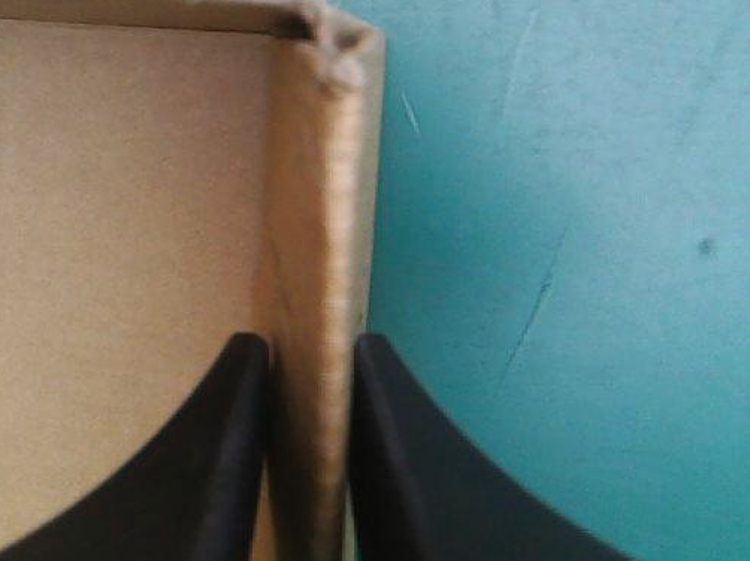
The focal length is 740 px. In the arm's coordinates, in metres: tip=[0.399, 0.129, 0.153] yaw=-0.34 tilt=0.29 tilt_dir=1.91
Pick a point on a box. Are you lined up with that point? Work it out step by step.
Box: at (94, 175)
Spot straight below the gripper: (351, 287)
Offset right in the picture: about -0.068 m
Offset up in the picture: about 0.026 m
Picture right, in the arm's axes = (cos(yaw), sin(yaw)) = (cos(-0.34), sin(-0.34)) = (0.943, -0.333)
Picture up, in the arm's axes = (-sin(yaw), cos(yaw)) = (0.333, 0.943)
Move = offset right * picture right + offset up * picture up = -0.068 * (0.943, -0.333) + 0.026 * (0.333, 0.943) = (-0.055, 0.047) m
Goal = tip + move = (0.399, 0.129) + (-0.055, 0.047) = (0.344, 0.176) m
Distance to move = sqrt((-0.055)^2 + 0.047^2) = 0.072 m
Lined up (within 0.02 m)? 0.072 >= 0.02, so no
